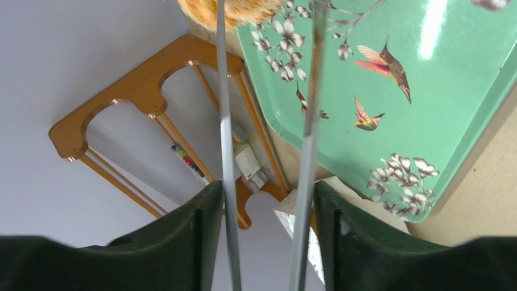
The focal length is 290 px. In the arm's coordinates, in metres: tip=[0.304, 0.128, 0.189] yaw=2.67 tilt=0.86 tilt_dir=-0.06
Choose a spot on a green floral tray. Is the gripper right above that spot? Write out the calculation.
Green floral tray: at (429, 51)
Going straight down, the gripper lands at: (455, 16)
Offset right in the image ≈ -0.001 m
Offset up in the image ≈ -0.034 m
Image right, in the arm's axes = (cos(yaw), sin(yaw)) = (cos(2.67), sin(2.67)) = (-0.891, 0.454)
Image up, in the arm's axes = (-sin(yaw), cos(yaw)) = (-0.454, -0.891)
Move = offset right × image right + offset up × image up = -0.001 × (-0.891, 0.454) + (-0.034) × (-0.454, -0.891) = (0.016, 0.030) m
Goal = tip + move = (0.304, 0.128) + (0.016, 0.030) = (0.320, 0.158) m
Distance to move = √(0.016² + 0.030²) = 0.034 m
Lined up (within 0.02 m)? 0.034 ≥ 0.02, so no
